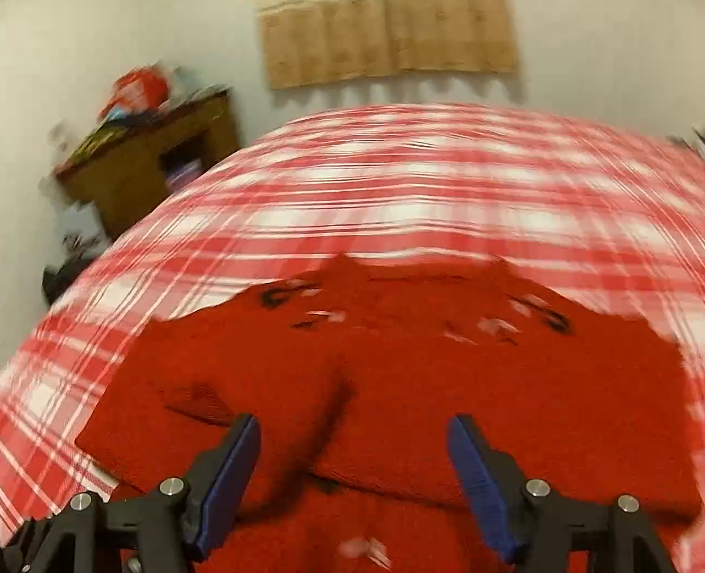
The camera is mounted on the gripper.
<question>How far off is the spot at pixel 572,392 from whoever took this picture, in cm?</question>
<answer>17.6 cm.</answer>
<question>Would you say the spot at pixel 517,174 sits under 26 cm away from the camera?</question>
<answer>No.</answer>
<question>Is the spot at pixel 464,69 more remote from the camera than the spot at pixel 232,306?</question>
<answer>Yes.</answer>
